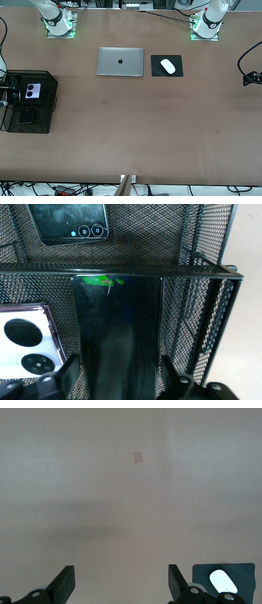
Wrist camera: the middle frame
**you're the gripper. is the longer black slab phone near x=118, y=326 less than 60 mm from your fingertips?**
yep

